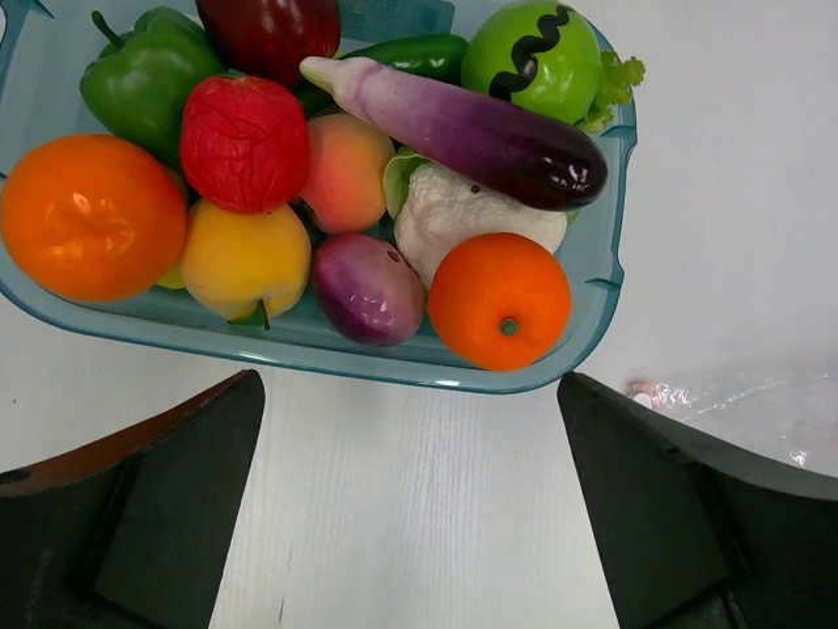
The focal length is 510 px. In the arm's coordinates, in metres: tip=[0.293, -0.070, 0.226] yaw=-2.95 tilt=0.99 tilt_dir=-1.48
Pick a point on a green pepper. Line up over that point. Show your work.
Green pepper: at (142, 76)
Where the gripper would land: (380, 381)
Error right in the image ≈ -0.127 m
Error up in the image ≈ 0.153 m
Image right, in the arm's axes = (cos(yaw), sin(yaw)) = (cos(-2.95), sin(-2.95)) = (-0.982, -0.190)
Image up, in the arm's axes = (-sin(yaw), cos(yaw)) = (0.190, -0.982)
Move = error right × image right + error up × image up = -0.127 × (-0.982, -0.190) + 0.153 × (0.190, -0.982) = (0.154, -0.126) m
Goal = tip + move = (0.293, -0.070) + (0.154, -0.126) = (0.447, -0.196) m
Length of the move = √(0.154² + (-0.126)²) = 0.199 m
Lined up already (within 0.02 m)? 0.199 ≥ 0.02, so no
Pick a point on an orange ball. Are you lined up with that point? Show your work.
Orange ball: at (500, 299)
Where the gripper would land: (380, 381)
Error right in the image ≈ 0.055 m
Error up in the image ≈ 0.041 m
Image right, in the arm's axes = (cos(yaw), sin(yaw)) = (cos(-2.95), sin(-2.95)) = (-0.982, -0.190)
Image up, in the arm's axes = (-sin(yaw), cos(yaw)) = (0.190, -0.982)
Move = error right × image right + error up × image up = 0.055 × (-0.982, -0.190) + 0.041 × (0.190, -0.982) = (-0.046, -0.051) m
Goal = tip + move = (0.293, -0.070) + (-0.046, -0.051) = (0.247, -0.121) m
Length of the move = √((-0.046)² + (-0.051)²) = 0.069 m
Lined up (within 0.02 m)? 0.069 ≥ 0.02, so no
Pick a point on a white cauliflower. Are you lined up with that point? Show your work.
White cauliflower: at (452, 216)
Where the gripper would land: (380, 381)
Error right in the image ≈ 0.040 m
Error up in the image ≈ 0.096 m
Image right, in the arm's axes = (cos(yaw), sin(yaw)) = (cos(-2.95), sin(-2.95)) = (-0.982, -0.190)
Image up, in the arm's axes = (-sin(yaw), cos(yaw)) = (0.190, -0.982)
Move = error right × image right + error up × image up = 0.040 × (-0.982, -0.190) + 0.096 × (0.190, -0.982) = (-0.021, -0.102) m
Goal = tip + move = (0.293, -0.070) + (-0.021, -0.102) = (0.272, -0.172) m
Length of the move = √((-0.021)² + (-0.102)²) = 0.104 m
Lined up (within 0.02 m)? 0.104 ≥ 0.02, so no
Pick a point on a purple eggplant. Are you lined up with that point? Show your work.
Purple eggplant: at (458, 129)
Where the gripper would land: (380, 381)
Error right in the image ≈ 0.034 m
Error up in the image ≈ 0.129 m
Image right, in the arm's axes = (cos(yaw), sin(yaw)) = (cos(-2.95), sin(-2.95)) = (-0.982, -0.190)
Image up, in the arm's axes = (-sin(yaw), cos(yaw)) = (0.190, -0.982)
Move = error right × image right + error up × image up = 0.034 × (-0.982, -0.190) + 0.129 × (0.190, -0.982) = (-0.009, -0.133) m
Goal = tip + move = (0.293, -0.070) + (-0.009, -0.133) = (0.284, -0.203) m
Length of the move = √((-0.009)² + (-0.133)²) = 0.133 m
Lined up (within 0.02 m)? 0.133 ≥ 0.02, so no
